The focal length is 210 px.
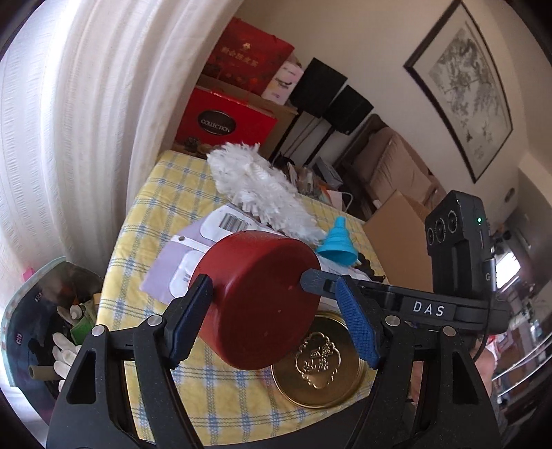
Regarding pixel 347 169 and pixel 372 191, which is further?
pixel 347 169

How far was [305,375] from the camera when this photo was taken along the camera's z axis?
16.6 cm

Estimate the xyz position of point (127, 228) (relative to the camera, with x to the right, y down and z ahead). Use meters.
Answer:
(-0.155, 0.006, 0.187)

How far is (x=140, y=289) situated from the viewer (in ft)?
0.509

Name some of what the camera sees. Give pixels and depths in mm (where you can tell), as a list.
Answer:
- red bowl (257, 300): 110 mm
- gold lid (318, 368)
- counter (165, 193): 243 mm

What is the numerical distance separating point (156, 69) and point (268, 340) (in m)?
0.265

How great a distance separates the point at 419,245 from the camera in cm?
37.9

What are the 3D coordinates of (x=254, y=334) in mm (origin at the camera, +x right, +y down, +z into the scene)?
(-12, 66, 114)

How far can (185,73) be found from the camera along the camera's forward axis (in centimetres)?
17.8

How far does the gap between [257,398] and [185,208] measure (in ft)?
0.727

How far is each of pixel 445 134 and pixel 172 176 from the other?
1888mm

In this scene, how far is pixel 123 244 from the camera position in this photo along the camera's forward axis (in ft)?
0.567

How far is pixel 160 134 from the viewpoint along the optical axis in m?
0.222

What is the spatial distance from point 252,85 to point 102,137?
1.573ft

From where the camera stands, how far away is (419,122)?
1110mm

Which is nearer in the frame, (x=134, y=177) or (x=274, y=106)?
(x=134, y=177)

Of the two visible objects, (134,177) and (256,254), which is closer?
(256,254)

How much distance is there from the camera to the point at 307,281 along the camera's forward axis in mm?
129
